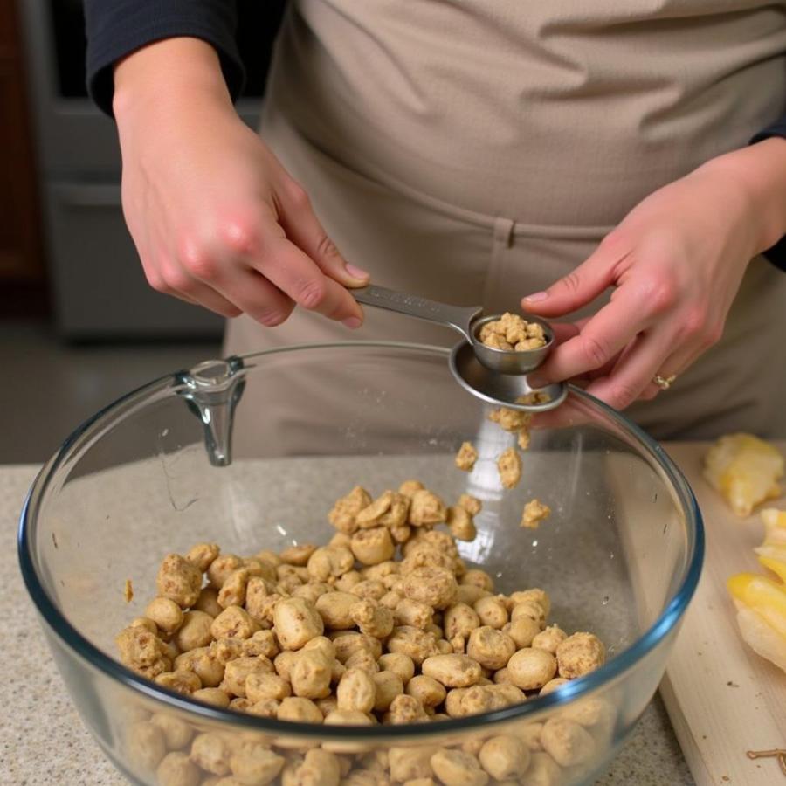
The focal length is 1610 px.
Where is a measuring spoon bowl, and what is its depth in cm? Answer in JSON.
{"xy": [499, 383], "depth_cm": 69.4}
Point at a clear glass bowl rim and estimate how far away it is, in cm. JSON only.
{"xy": [316, 729], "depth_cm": 52.0}
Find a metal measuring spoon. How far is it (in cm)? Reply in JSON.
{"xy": [475, 355], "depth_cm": 69.5}
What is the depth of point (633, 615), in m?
0.673
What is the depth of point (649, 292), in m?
0.673
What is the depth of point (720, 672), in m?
0.674
